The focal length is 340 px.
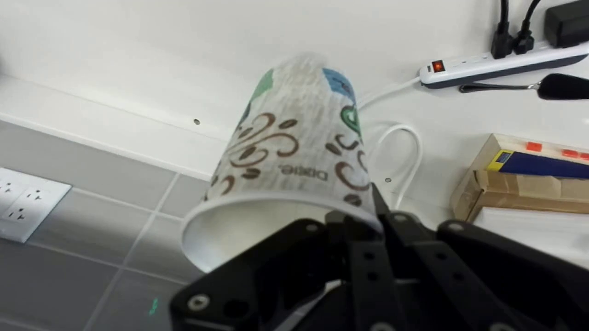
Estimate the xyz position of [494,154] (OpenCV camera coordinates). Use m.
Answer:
(0.355, -0.023, 0.604)

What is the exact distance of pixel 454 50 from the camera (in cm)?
51.9

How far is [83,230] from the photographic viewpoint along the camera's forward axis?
0.539 m

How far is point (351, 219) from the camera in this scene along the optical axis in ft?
0.413

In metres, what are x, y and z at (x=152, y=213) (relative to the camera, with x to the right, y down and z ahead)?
(-0.253, 0.081, 0.595)

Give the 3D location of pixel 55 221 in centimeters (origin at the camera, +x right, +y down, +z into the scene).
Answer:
(-38.1, 8.7, 53.5)

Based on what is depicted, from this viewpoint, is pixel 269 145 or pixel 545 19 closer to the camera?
pixel 269 145

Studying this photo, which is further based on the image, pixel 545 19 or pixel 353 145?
pixel 545 19

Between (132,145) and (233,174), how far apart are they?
2.047 feet

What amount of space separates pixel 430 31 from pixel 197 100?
432mm

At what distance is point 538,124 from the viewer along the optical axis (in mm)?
590

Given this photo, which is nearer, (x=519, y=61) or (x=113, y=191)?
(x=519, y=61)

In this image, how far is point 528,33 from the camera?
468mm

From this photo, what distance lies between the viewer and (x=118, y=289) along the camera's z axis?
0.492 m

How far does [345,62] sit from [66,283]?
0.537 metres

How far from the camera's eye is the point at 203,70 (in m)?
0.612

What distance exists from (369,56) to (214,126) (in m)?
0.340

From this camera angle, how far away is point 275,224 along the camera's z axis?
174mm

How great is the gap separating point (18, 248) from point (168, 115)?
33.6cm

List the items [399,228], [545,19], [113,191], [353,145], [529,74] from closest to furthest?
[399,228]
[353,145]
[545,19]
[529,74]
[113,191]

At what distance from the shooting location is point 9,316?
17.06 inches

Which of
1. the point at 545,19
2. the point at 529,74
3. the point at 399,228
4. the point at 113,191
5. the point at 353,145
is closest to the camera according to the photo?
the point at 399,228

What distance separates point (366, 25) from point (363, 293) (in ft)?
1.664
